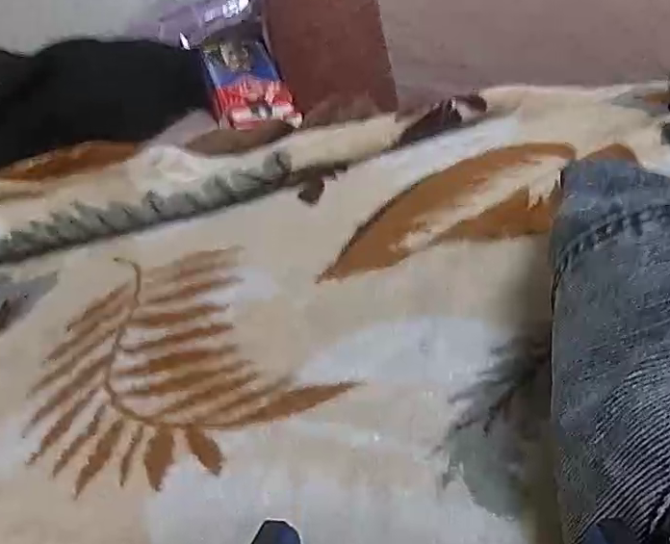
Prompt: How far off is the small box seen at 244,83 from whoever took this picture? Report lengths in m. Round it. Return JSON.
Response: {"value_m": 0.48}

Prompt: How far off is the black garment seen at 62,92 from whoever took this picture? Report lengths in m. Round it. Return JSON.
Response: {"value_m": 0.43}

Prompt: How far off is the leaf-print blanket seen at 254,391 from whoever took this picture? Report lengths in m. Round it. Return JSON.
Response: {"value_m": 0.22}

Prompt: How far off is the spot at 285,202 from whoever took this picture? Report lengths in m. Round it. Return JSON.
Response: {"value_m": 0.34}

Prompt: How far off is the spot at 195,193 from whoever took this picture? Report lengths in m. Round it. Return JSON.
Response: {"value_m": 0.36}

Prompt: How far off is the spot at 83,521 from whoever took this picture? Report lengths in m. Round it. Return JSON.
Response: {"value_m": 0.18}

